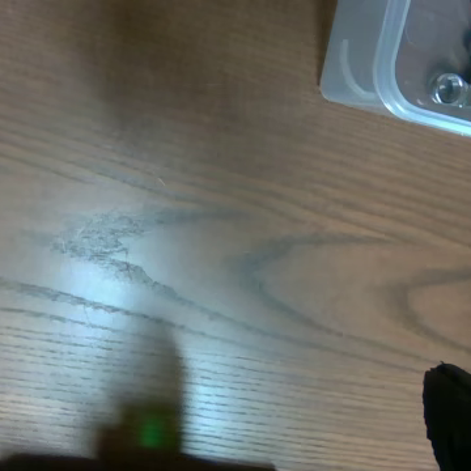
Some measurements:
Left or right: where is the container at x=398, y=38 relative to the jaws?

Right

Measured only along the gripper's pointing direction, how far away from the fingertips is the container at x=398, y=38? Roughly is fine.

Approximately 10 cm

